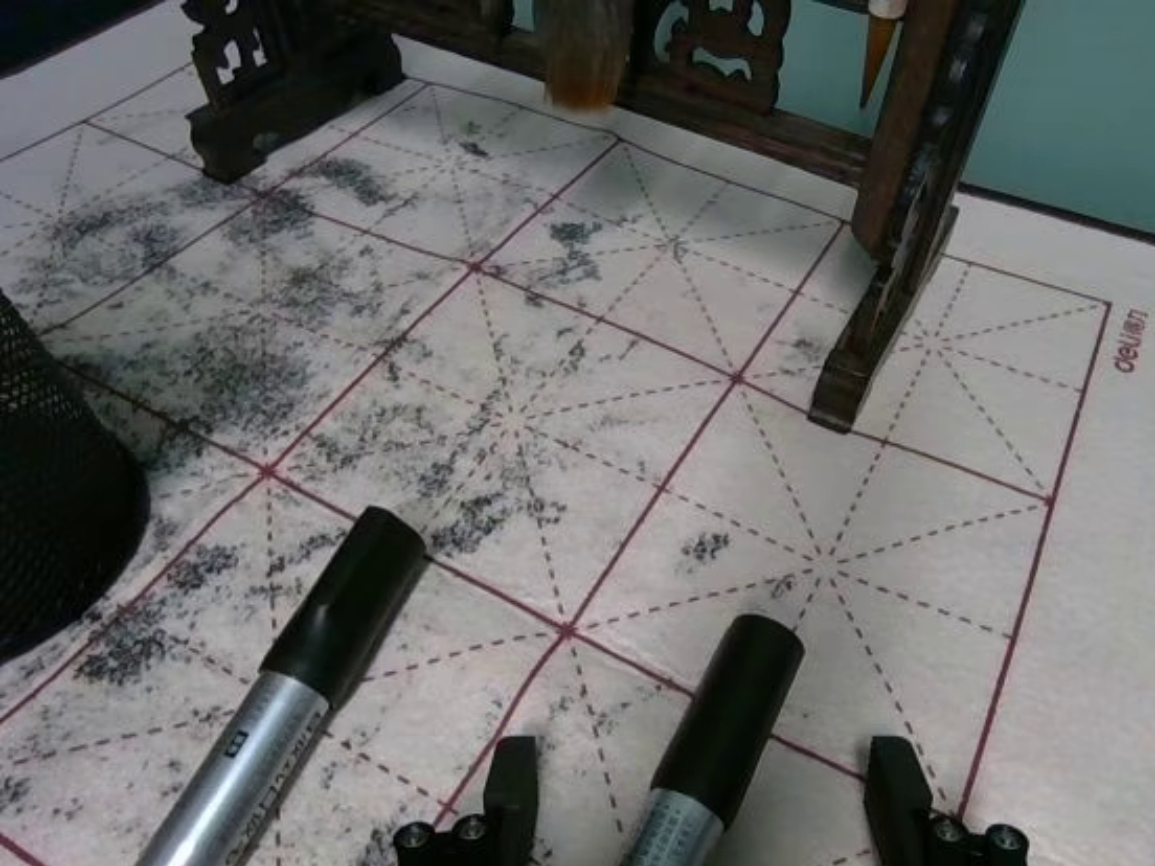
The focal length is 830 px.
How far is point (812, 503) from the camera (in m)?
0.230
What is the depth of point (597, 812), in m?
0.179
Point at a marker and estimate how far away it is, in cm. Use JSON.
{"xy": [323, 649], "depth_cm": 18.3}
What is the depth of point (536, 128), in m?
0.337
